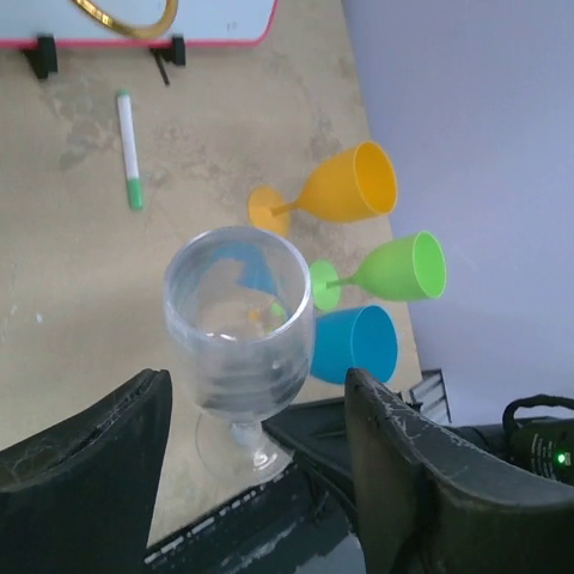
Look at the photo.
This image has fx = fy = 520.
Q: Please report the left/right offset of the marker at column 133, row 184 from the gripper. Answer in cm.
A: 14.4 cm to the left
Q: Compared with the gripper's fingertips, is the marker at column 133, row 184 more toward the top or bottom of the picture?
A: top
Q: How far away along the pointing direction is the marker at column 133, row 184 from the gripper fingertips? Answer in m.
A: 0.348 m
